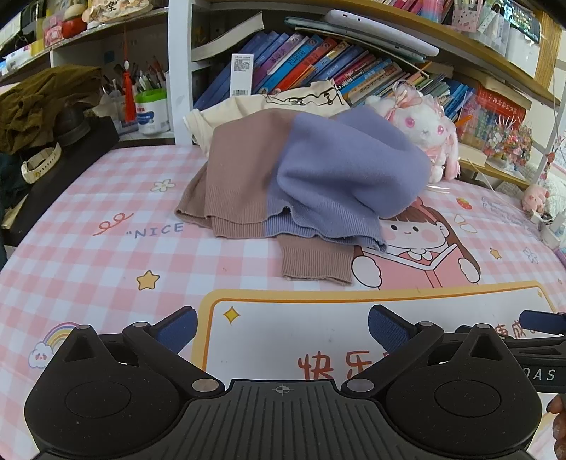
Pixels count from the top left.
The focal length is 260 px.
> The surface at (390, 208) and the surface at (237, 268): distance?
20.0 centimetres.
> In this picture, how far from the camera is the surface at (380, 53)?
40.9 centimetres.
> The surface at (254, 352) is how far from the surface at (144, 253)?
16.7 centimetres.
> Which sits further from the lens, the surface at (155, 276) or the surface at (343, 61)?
The surface at (343, 61).
